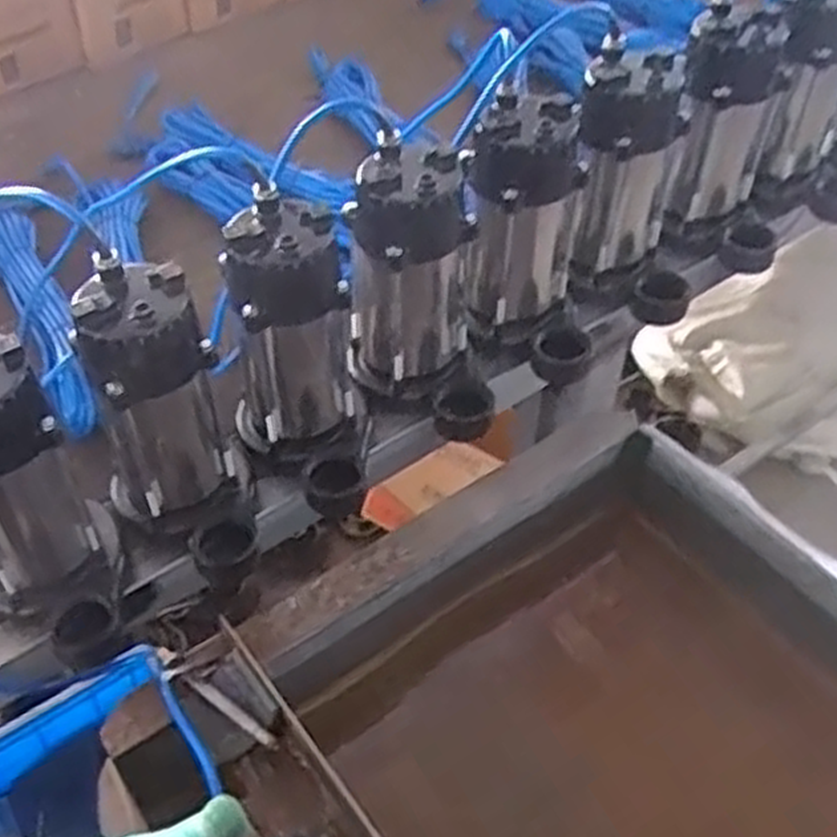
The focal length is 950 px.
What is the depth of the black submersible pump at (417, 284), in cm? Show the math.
Endpoints: (389, 130), (423, 411)
True span ≈ 25.0 cm
Apparent span = √((423 − 389)² + (411 − 130)²) = 283 px
Distance = focal length × true span / apparent span = 950 × 25.0 / 283 = 83.9 cm
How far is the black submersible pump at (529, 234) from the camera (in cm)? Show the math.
Endpoints: (529, 91), (536, 375)
True span ≈ 26.4 cm
Apparent span = √((536 − 529)² + (375 − 91)²) = 284 px
Distance = focal length × true span / apparent span = 950 × 26.4 / 284 = 88.3 cm
